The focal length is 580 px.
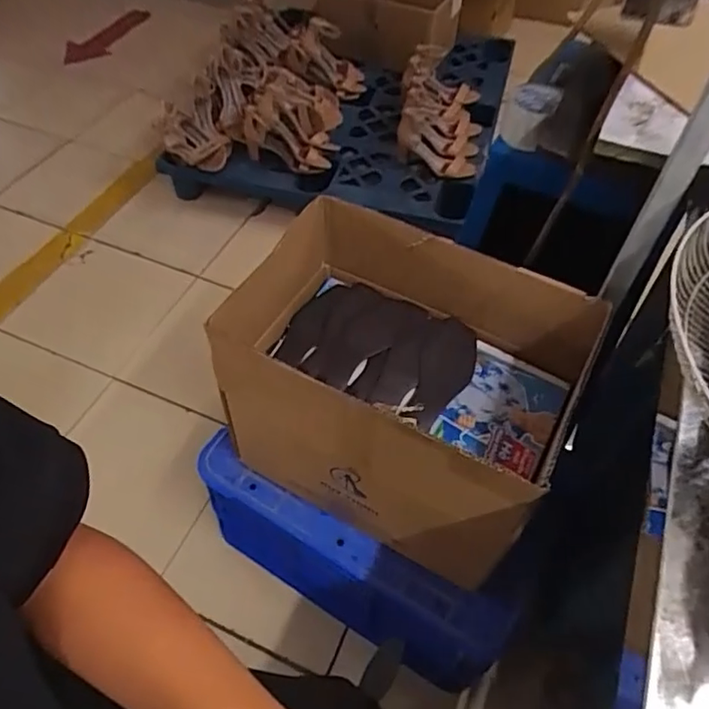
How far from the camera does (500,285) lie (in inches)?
32.00

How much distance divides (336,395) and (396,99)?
1625 mm

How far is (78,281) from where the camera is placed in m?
1.822

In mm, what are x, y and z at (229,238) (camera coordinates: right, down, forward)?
(-379, -350, 1761)

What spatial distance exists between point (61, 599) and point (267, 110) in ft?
5.592

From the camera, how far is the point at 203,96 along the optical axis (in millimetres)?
2012

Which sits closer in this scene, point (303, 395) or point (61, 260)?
point (303, 395)

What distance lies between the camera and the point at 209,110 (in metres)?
2.034

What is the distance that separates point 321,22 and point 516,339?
5.717 ft

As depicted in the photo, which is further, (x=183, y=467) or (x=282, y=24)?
(x=282, y=24)

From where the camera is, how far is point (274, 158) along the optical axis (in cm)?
184.4

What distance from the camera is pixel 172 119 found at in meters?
1.881

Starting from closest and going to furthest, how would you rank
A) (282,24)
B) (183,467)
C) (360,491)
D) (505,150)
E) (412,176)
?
1. (360,491)
2. (505,150)
3. (183,467)
4. (412,176)
5. (282,24)

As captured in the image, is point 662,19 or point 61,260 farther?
point 61,260

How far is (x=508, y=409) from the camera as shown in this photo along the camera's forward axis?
0.836 m

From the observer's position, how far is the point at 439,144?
6.075 ft

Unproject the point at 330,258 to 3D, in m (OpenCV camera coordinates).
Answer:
(-0.039, -0.155, 0.952)

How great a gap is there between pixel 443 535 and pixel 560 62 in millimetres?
785

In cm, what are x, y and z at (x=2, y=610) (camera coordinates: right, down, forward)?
(-18.4, 13.4, 29.3)

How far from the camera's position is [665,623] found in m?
0.386

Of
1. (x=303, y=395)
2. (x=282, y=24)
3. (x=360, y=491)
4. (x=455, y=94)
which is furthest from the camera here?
(x=282, y=24)

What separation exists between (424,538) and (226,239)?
48.20 inches

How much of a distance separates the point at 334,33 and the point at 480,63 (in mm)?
576
